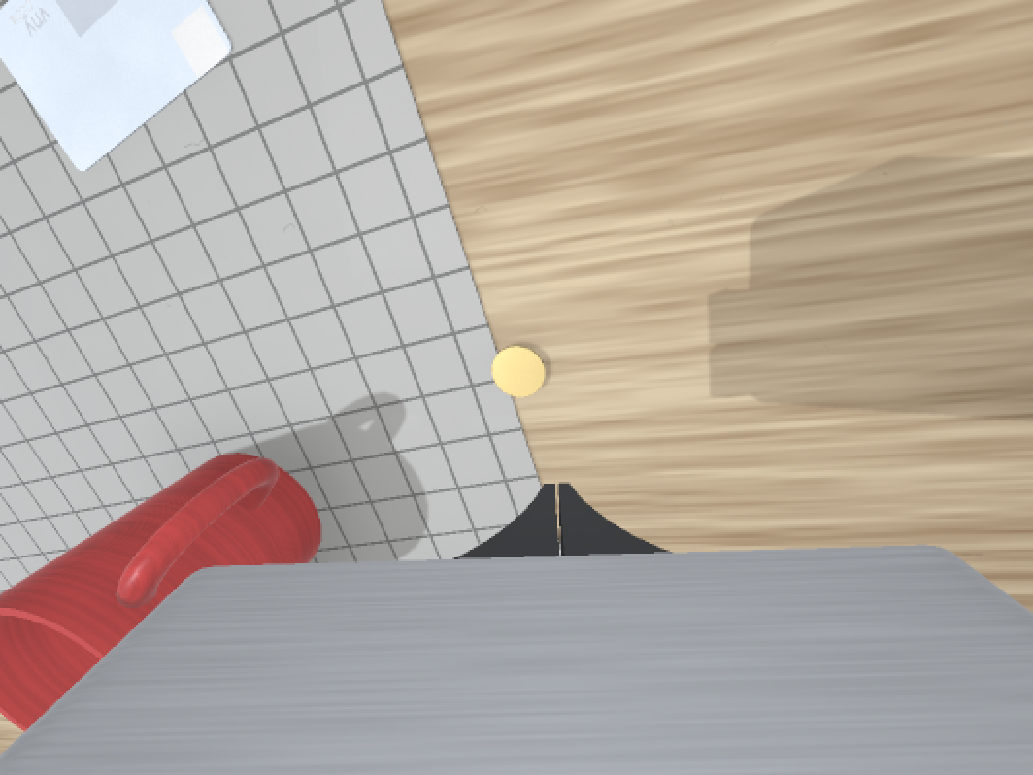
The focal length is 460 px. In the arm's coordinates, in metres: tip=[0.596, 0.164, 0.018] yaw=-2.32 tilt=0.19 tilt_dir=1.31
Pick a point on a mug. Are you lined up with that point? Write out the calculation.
Mug: pixel (99, 562)
Where the gripper would land: (578, 407)
Error right in the picture: about -0.150 m
Error up in the picture: about -0.031 m
Picture right, in the arm's axes = (cos(yaw), sin(yaw)) = (cos(-2.32), sin(-2.32)) = (-0.681, -0.732)
Picture up, in the arm's axes = (-sin(yaw), cos(yaw)) = (0.732, -0.681)
Move = error right * picture right + error up * picture up = -0.150 * (-0.681, -0.732) + (-0.031) * (0.732, -0.681) = (0.079, 0.131) m
New position = tip + move = (0.596, 0.164) + (0.079, 0.131) = (0.675, 0.295) m
Length of the move = sqrt(0.079^2 + 0.131^2) = 0.153 m
Lined up (within 0.02 m)? 0.153 >= 0.02, so no
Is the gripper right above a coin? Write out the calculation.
Coin: pixel (519, 371)
Where the gripper would land: (578, 407)
Error right in the picture: about -0.022 m
Error up in the picture: about 0.015 m
Picture right, in the arm's axes = (cos(yaw), sin(yaw)) = (cos(-2.32), sin(-2.32)) = (-0.681, -0.732)
Picture up, in the arm's axes = (-sin(yaw), cos(yaw)) = (0.732, -0.681)
Move = error right * picture right + error up * picture up = -0.022 * (-0.681, -0.732) + 0.015 * (0.732, -0.681) = (0.026, 0.006) m
New position = tip + move = (0.596, 0.164) + (0.026, 0.006) = (0.622, 0.170) m
Length of the move = sqrt(0.026^2 + 0.006^2) = 0.027 m
Lined up (within 0.02 m)? 0.027 >= 0.02, so no
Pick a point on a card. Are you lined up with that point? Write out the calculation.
Card: pixel (109, 28)
Where the gripper would land: (578, 407)
Error right in the picture: about -0.159 m
Error up in the picture: about 0.136 m
Picture right, in the arm's axes = (cos(yaw), sin(yaw)) = (cos(-2.32), sin(-2.32)) = (-0.681, -0.732)
Picture up, in the arm's axes = (-sin(yaw), cos(yaw)) = (0.732, -0.681)
Move = error right * picture right + error up * picture up = -0.159 * (-0.681, -0.732) + 0.136 * (0.732, -0.681) = (0.208, 0.024) m
New position = tip + move = (0.596, 0.164) + (0.208, 0.024) = (0.804, 0.188) m
Length of the move = sqrt(0.208^2 + 0.024^2) = 0.209 m
Lined up (within 0.02 m)? 0.209 >= 0.02, so no
